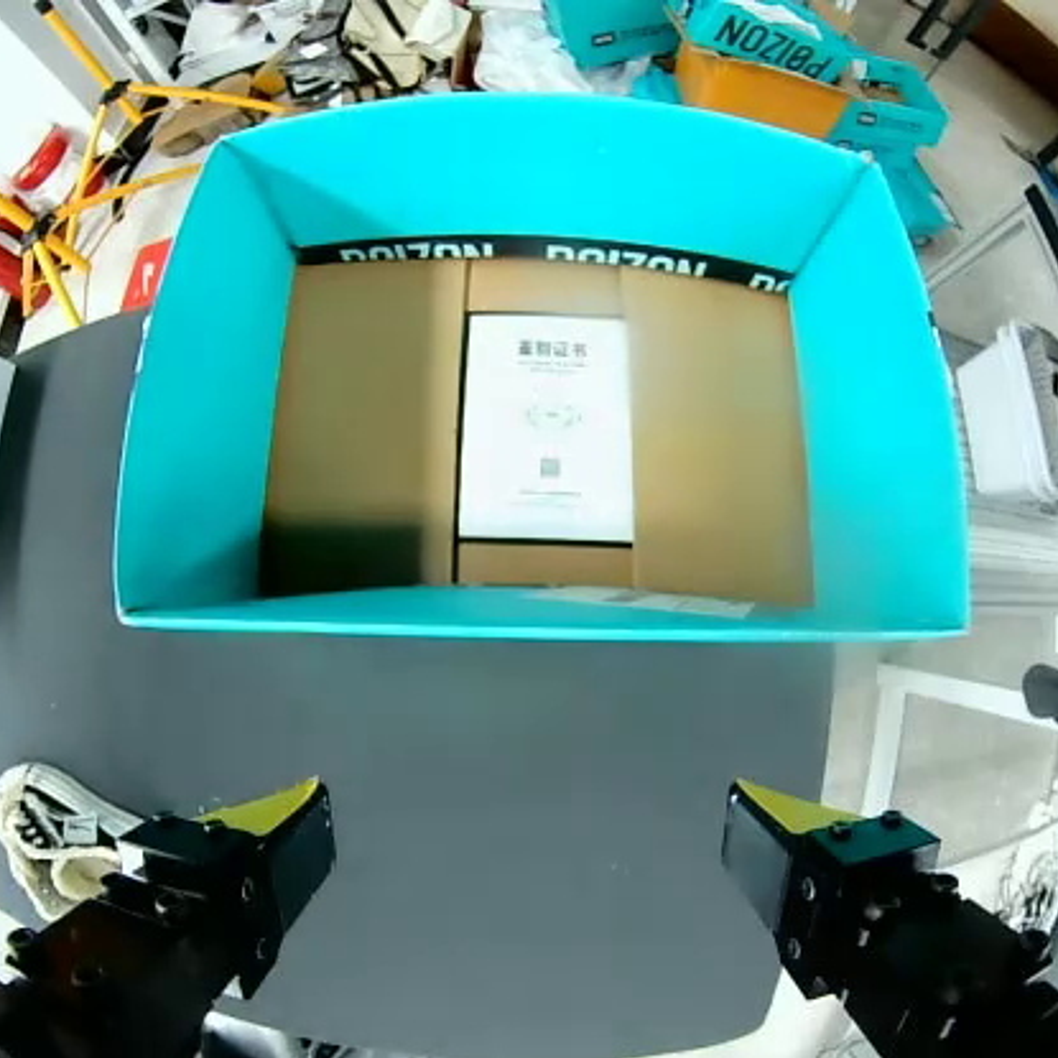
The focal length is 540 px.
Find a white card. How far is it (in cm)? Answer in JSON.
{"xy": [544, 421], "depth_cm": 34.7}
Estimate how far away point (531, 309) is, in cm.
34.5
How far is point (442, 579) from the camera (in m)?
0.34
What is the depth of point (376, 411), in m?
0.34
